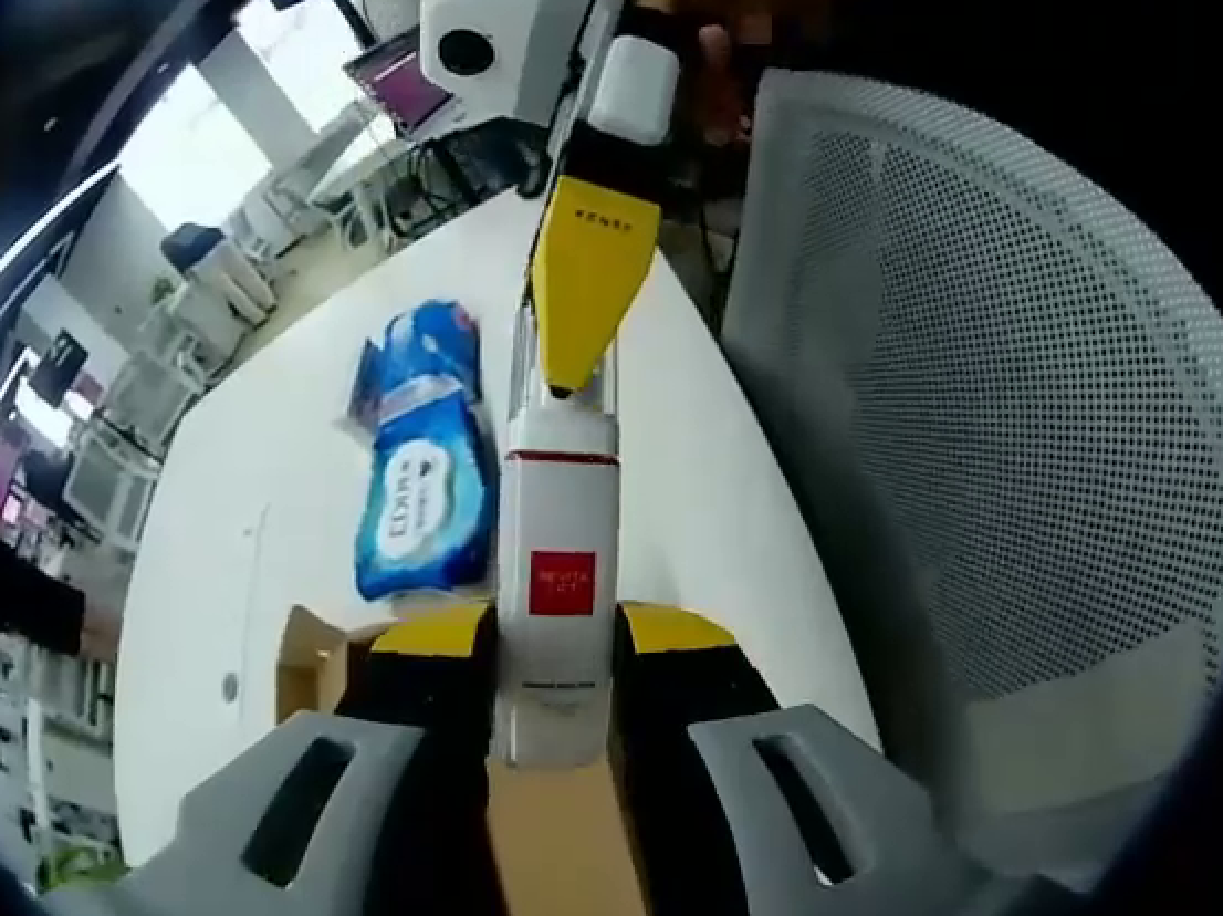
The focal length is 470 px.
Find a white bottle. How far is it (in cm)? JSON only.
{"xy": [558, 560], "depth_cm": 10.6}
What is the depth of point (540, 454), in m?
0.107
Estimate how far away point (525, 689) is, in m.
0.094
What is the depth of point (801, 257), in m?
0.244
